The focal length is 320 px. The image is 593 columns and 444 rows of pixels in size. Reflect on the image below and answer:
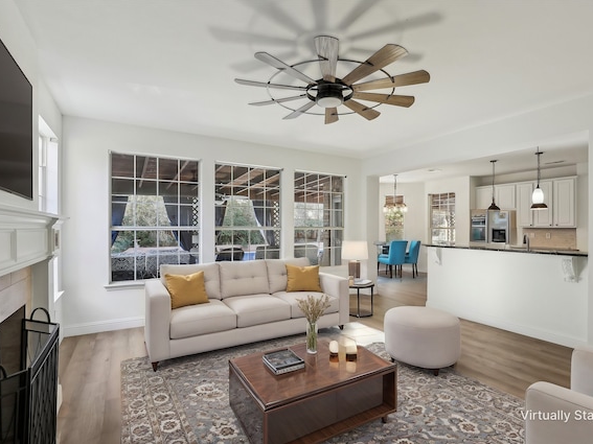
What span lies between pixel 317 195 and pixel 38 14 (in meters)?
4.40

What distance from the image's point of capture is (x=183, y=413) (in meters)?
2.28

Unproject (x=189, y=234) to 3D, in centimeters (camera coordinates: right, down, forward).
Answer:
(-152, 18, 465)

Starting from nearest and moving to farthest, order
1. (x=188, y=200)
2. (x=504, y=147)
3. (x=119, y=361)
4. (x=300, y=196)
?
1. (x=119, y=361)
2. (x=504, y=147)
3. (x=188, y=200)
4. (x=300, y=196)

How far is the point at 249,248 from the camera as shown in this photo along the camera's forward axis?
5.15 m

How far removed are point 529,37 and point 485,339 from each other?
3083 mm

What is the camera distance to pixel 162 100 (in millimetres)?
3395

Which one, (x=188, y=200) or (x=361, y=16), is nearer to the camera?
(x=361, y=16)

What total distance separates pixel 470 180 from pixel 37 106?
26.2 feet

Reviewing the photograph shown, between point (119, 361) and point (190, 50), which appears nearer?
point (190, 50)

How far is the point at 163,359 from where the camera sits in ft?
9.92

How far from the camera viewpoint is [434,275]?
196 inches

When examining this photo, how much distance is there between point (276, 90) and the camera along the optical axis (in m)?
3.16

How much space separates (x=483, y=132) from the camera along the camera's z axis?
4005 mm

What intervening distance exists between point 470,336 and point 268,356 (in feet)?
8.89

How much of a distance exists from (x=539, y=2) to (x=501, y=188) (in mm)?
6171

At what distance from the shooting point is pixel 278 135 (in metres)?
4.64

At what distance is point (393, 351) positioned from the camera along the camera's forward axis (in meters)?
2.95

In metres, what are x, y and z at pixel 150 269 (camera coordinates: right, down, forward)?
(-1.96, 0.63, 4.40)

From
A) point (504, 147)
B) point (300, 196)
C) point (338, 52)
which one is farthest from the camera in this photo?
point (300, 196)

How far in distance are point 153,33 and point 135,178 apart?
248 cm

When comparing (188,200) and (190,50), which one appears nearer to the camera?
(190,50)

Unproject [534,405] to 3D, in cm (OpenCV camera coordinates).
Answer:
(101, 78, 134)
